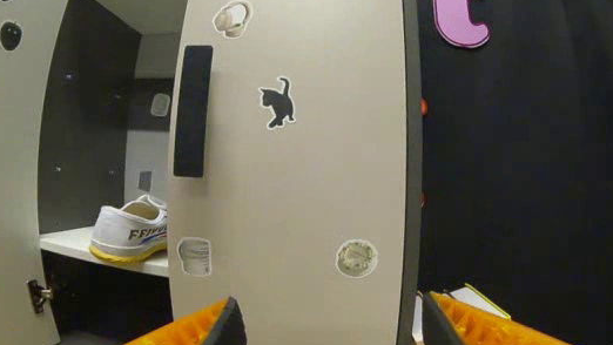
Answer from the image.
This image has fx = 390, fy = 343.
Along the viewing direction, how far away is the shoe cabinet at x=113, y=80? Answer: 64.4 cm
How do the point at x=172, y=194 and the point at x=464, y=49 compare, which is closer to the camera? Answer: the point at x=172, y=194
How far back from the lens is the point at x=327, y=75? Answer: 38.9 cm
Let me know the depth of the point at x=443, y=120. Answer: 85.3 cm
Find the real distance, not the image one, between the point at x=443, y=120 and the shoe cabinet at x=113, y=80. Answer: 74.3 cm
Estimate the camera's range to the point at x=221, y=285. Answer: 40.1 cm
